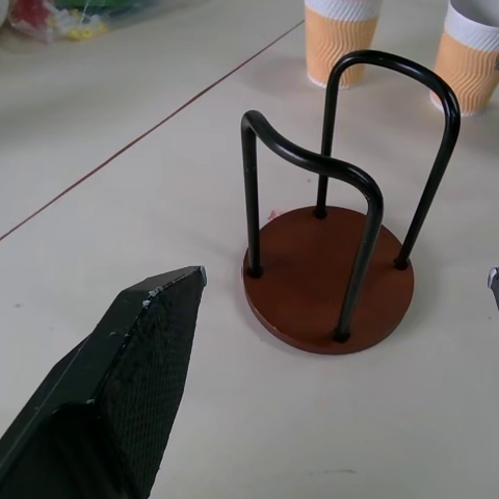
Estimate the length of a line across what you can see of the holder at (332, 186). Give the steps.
Actual size ~ 14.3 cm
Opposite edges: (288, 343), (371, 50)
Size in the image = sqrt((371 - 288)**2 + (343 - 50)**2) = 305 px
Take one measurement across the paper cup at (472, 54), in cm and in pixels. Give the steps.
Actual size ~ 4.8 cm
Opposite edges: (439, 48), (497, 60)
Size in the image = sqrt((497 - 439)**2 + (60 - 48)**2) = 59 px
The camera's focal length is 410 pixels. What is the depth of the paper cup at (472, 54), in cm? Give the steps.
Distance = focal length * actual size / size in the image = 410 * 4.8 / 59 = 33.4 cm
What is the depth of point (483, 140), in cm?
33.9
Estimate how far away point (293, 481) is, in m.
0.18
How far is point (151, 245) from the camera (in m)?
0.25
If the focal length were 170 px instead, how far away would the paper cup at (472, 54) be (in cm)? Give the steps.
Distance = focal length * actual size / size in the image = 170 * 4.8 / 59 = 13.8 cm
